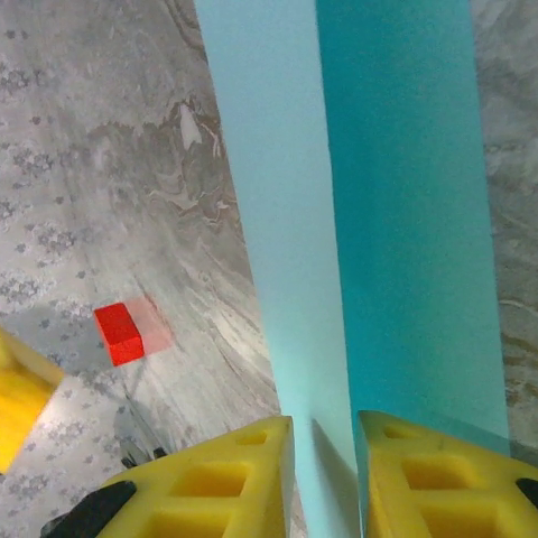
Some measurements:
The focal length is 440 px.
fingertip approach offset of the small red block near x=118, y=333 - 28.9 cm
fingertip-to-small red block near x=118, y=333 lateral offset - Left: 19.7 cm
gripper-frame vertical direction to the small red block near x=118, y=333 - Down
